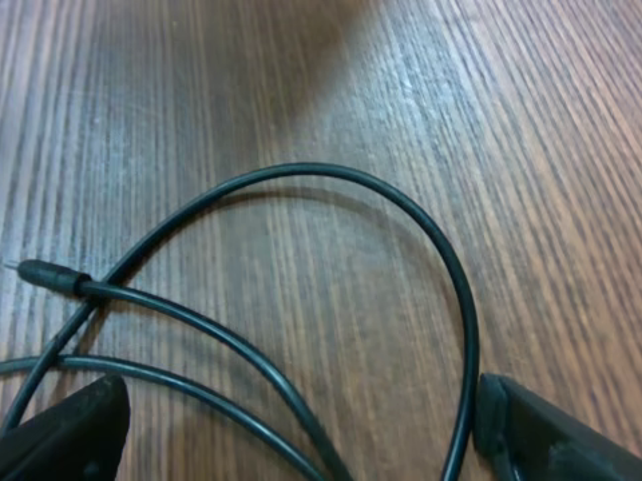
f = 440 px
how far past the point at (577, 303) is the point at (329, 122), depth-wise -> 2.6cm.
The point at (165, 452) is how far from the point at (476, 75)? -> 13.4cm.
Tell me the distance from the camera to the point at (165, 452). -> 10.3cm.
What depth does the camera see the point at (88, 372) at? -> 11.2cm.
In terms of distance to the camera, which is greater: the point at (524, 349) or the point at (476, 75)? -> The point at (476, 75).
